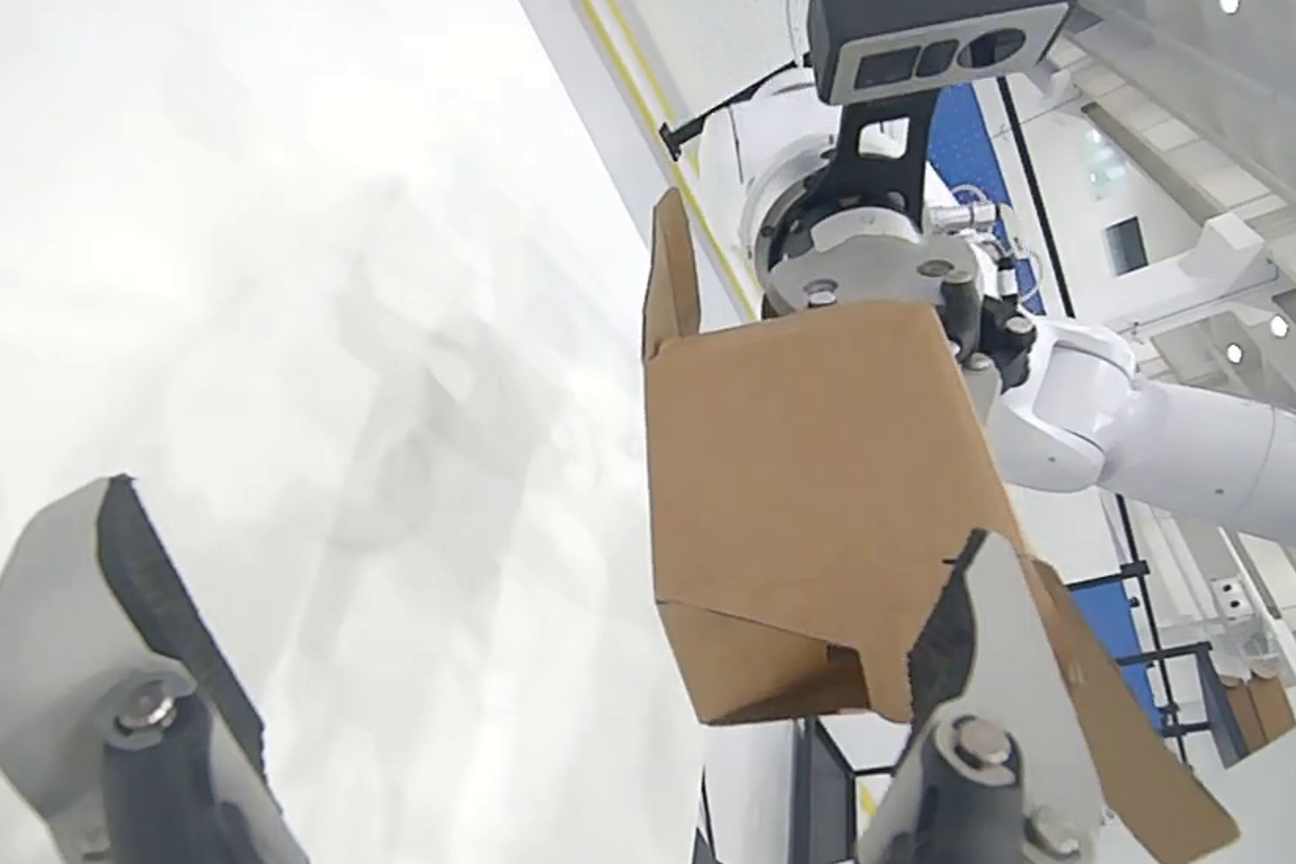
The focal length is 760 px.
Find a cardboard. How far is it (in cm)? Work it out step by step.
Location: (816, 452)
Endpoints: (683, 674), (1003, 485)
Size in pixels = √((1003 - 683)² + (674 - 485)²) = 372 px
Actual size ≈ 9.2 cm
Depth = focal length · actual size / size in pixels = 760 · 9.2 / 372 = 18.8 cm
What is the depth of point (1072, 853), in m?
0.08
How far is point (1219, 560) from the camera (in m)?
4.02
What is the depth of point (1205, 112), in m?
4.99
